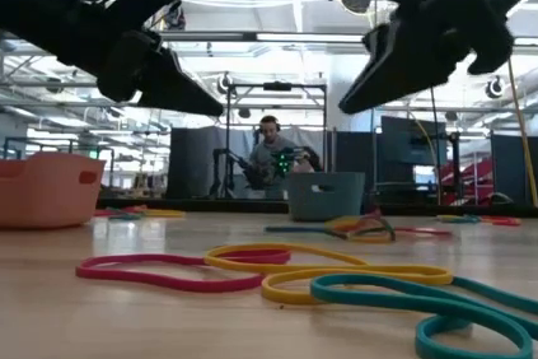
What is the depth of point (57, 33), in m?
0.352
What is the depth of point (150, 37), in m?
0.309
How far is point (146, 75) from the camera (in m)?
0.357
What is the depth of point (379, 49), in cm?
35.7
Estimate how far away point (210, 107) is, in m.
0.400
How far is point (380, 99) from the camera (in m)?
0.326
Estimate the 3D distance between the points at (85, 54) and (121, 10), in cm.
4.9
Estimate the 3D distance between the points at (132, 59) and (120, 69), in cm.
1.2
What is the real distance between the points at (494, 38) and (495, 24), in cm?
0.8
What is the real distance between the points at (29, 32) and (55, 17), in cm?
2.7
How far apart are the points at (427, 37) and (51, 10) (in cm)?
30.7
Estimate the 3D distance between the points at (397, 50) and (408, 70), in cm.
2.0
